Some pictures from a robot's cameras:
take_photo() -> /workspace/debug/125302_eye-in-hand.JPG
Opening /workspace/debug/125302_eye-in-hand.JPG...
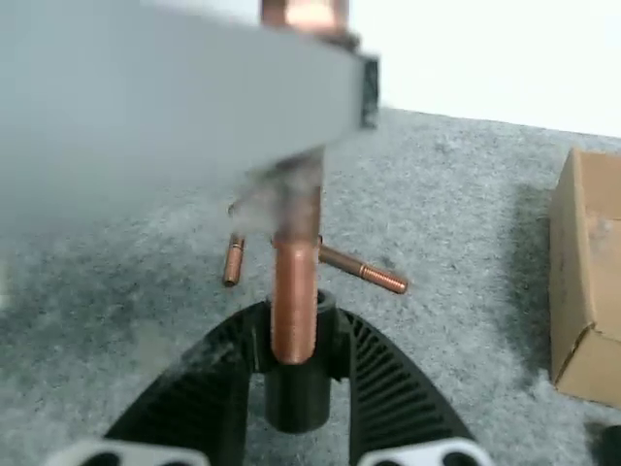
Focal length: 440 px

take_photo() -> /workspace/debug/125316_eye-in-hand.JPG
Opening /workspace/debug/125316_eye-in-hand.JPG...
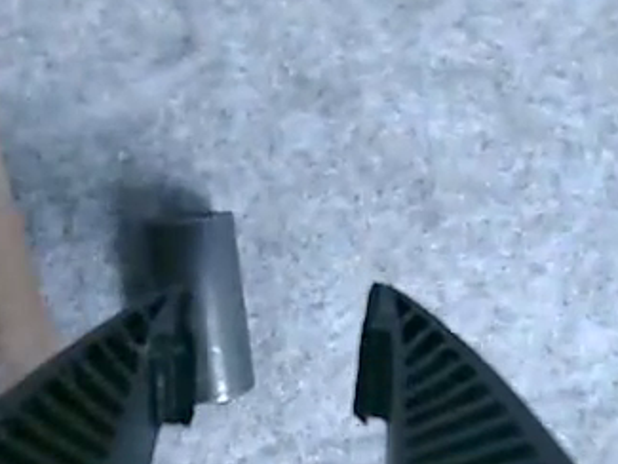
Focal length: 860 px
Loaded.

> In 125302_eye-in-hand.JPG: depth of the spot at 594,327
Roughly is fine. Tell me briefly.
That's 7 inches.
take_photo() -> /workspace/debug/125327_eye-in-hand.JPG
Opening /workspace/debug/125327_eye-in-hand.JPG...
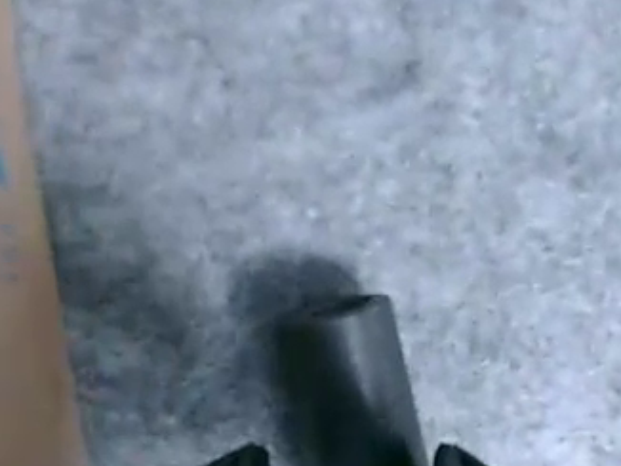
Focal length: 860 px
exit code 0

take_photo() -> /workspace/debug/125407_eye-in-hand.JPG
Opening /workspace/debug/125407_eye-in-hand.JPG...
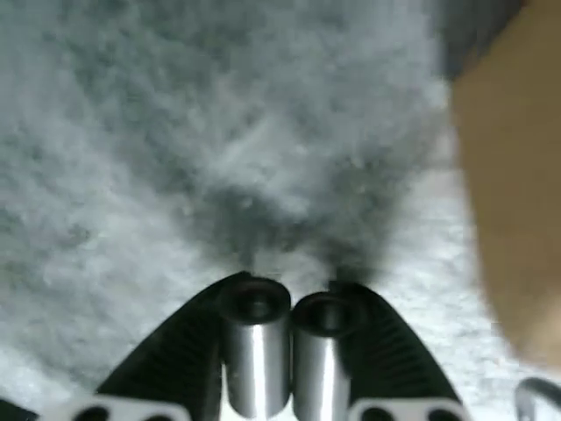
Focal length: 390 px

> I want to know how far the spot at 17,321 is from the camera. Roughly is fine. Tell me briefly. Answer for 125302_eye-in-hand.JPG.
Looks like 10 inches.
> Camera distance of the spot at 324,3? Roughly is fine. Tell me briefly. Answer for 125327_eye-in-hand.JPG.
It's 6 inches away.
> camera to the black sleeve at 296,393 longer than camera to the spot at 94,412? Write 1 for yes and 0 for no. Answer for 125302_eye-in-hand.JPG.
0
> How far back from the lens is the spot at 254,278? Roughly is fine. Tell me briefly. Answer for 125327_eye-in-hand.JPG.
The depth is 6 inches.
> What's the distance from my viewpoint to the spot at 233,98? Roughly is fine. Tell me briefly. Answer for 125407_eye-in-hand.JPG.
Approximately 3 inches.
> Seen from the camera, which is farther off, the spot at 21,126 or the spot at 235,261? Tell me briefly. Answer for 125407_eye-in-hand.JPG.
The spot at 235,261 is the farther one.
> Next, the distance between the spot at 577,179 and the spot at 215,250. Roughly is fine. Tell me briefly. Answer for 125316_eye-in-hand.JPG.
Looks like 3 inches.
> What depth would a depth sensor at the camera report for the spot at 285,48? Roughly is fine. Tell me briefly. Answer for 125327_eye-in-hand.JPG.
The camera is 6 inches from the spot at 285,48.
